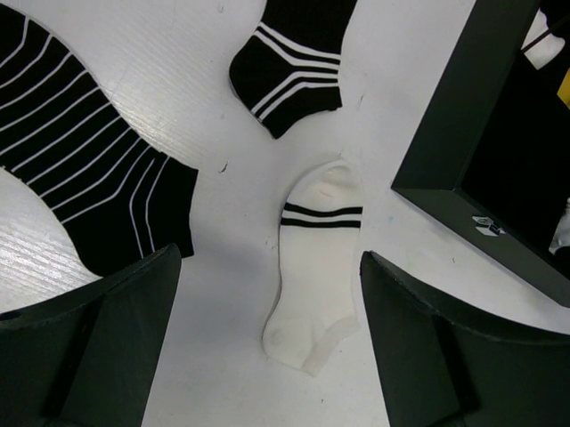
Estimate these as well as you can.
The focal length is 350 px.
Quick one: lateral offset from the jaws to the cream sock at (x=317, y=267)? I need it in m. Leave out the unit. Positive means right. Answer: +0.035
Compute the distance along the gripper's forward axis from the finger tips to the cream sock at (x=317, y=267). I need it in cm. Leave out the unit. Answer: 8.5
